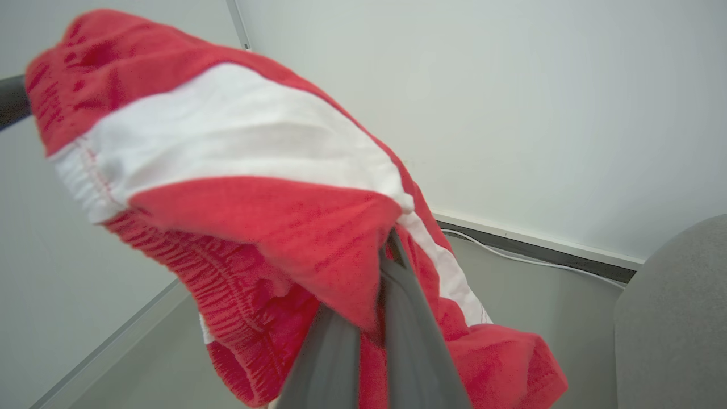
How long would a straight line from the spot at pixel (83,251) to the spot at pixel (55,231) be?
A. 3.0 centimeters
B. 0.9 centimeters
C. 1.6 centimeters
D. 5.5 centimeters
D
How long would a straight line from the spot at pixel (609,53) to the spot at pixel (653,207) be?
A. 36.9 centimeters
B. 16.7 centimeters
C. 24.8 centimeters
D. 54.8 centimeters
C
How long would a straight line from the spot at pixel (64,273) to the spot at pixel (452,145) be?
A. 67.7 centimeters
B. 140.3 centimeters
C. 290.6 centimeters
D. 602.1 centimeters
A
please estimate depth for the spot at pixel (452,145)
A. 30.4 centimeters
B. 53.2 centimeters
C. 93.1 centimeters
B
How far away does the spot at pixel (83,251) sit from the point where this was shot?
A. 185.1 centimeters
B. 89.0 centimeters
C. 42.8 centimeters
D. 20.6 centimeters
C
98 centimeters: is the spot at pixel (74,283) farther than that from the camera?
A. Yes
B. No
B
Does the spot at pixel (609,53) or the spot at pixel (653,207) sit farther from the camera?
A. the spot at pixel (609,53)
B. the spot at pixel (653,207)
B
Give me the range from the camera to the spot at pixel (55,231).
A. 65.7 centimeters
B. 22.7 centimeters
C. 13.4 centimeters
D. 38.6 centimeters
D
